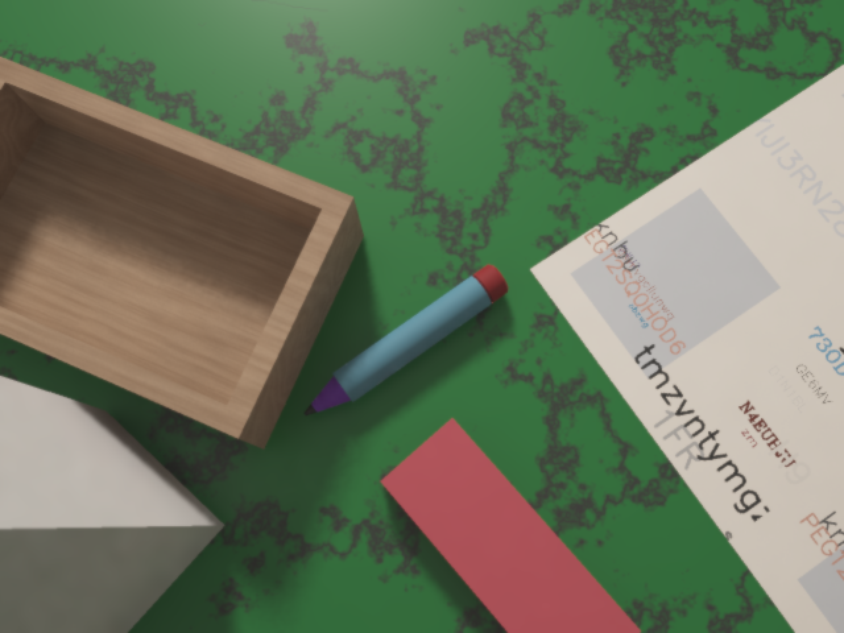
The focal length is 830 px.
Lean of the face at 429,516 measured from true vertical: 90 degrees
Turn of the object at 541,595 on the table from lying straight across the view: 49 degrees
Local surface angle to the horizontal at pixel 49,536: 90 degrees
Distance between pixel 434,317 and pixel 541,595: 106 millimetres
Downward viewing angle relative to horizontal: 76 degrees
